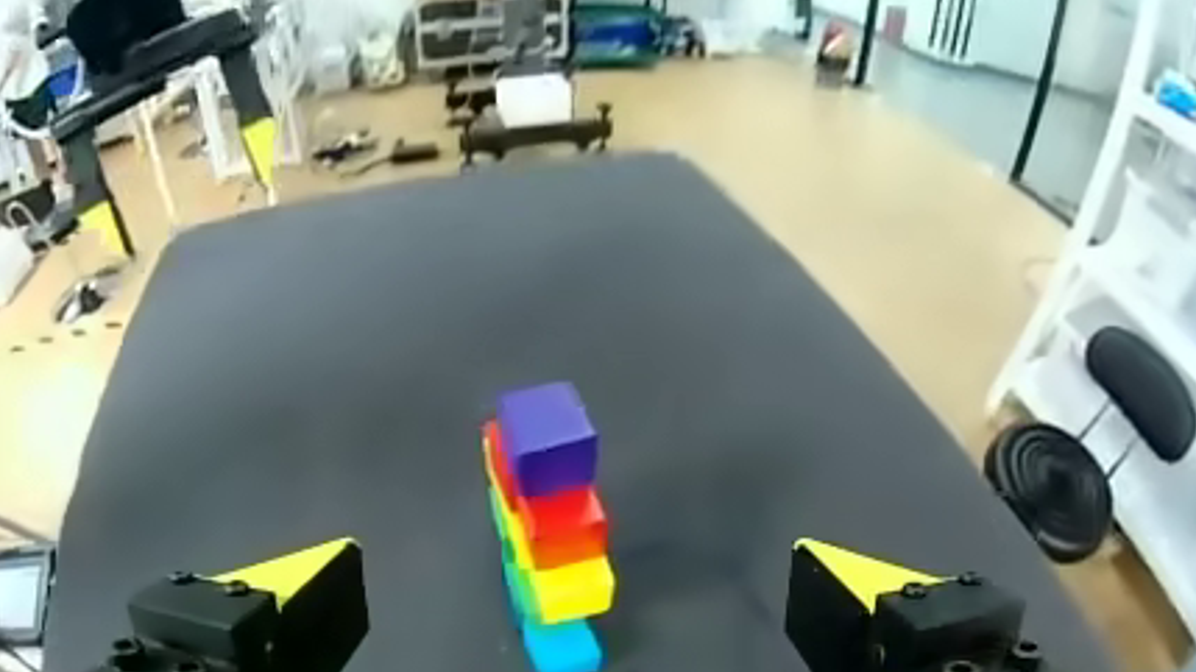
In reality, the purple cube is 3.1 centimetres wide.
